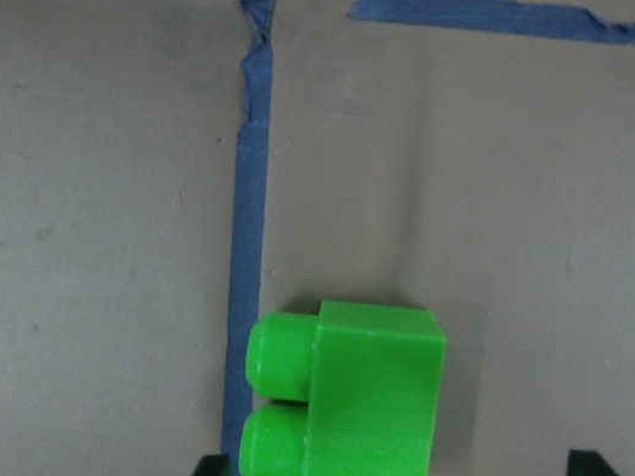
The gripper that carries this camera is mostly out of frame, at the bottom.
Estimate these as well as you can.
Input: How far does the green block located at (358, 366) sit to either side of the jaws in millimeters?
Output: left: 11
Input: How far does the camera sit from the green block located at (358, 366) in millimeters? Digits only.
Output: 161
